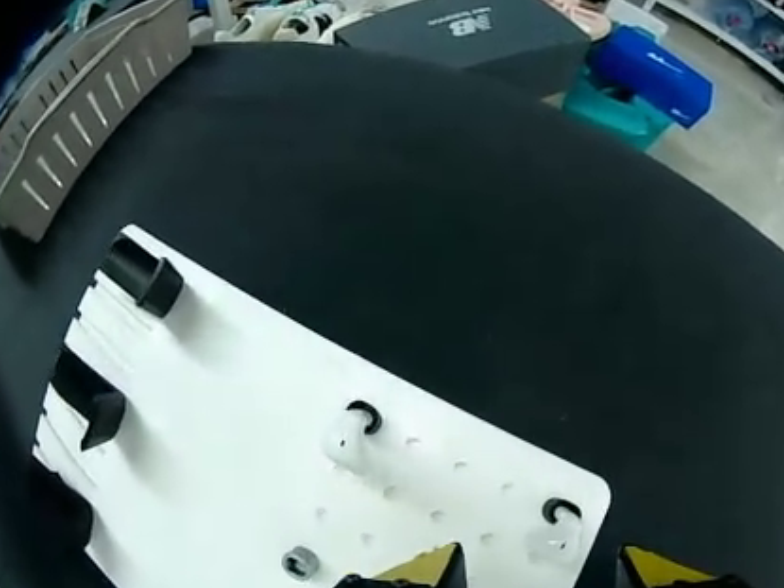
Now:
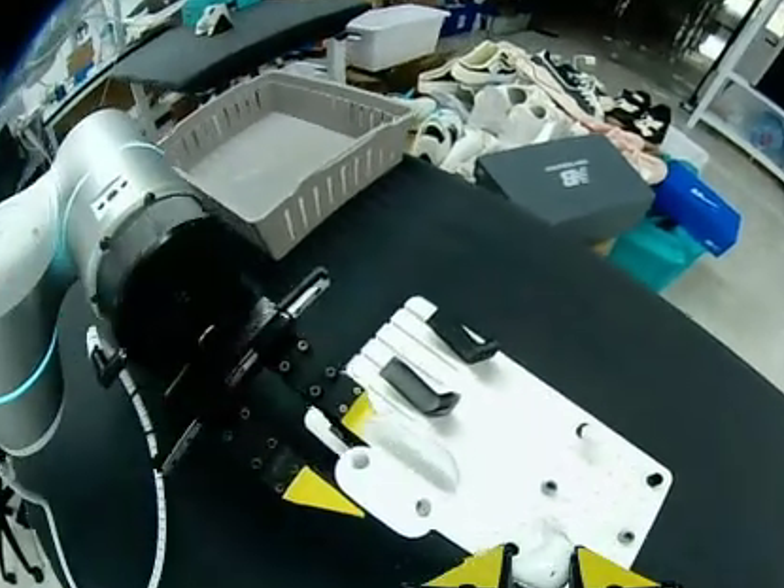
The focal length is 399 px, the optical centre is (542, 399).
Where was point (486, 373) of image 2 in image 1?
[191, 327]
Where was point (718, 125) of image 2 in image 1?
[678, 8]
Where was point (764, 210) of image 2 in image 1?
[737, 92]
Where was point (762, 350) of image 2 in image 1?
hidden
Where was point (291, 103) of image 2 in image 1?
out of view
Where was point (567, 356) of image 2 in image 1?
[356, 249]
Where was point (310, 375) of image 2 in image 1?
moved
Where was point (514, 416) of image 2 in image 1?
[233, 408]
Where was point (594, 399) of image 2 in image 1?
[412, 333]
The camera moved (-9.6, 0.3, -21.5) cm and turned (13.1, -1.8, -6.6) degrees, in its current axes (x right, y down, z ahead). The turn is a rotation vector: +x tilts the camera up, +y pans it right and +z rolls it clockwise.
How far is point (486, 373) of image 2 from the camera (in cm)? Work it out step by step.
Same point in image 1: (191, 327)
Lens distortion: too large to triangulate
Depth by eye ≈ 34.5 cm
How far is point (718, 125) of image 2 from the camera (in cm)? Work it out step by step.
Same point in image 1: (678, 8)
Lens distortion: too large to triangulate
Depth by eye ≈ 219.2 cm
